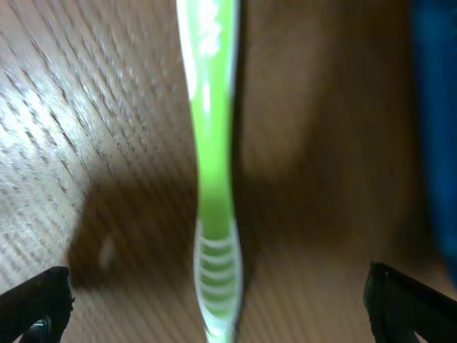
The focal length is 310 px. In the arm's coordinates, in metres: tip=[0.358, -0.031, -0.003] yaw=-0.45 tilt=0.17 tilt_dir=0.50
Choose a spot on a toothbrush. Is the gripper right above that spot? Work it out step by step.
Toothbrush: at (208, 20)
Where the gripper would land: (208, 281)
Gap right in the image ≈ -0.001 m
Gap up in the image ≈ 0.073 m
Image right, in the arm's axes = (cos(yaw), sin(yaw)) = (cos(-0.45), sin(-0.45)) = (0.900, -0.435)
Image up, in the arm's axes = (-sin(yaw), cos(yaw)) = (0.435, 0.900)
Move = gap right · image right + gap up · image up = -0.001 · (0.900, -0.435) + 0.073 · (0.435, 0.900) = (0.031, 0.066) m
Target = tip + move = (0.358, -0.031) + (0.031, 0.066) = (0.389, 0.035) m
Distance to move = √(0.031² + 0.066²) = 0.073 m
Lined up (within 0.02 m)? 0.073 ≥ 0.02, so no
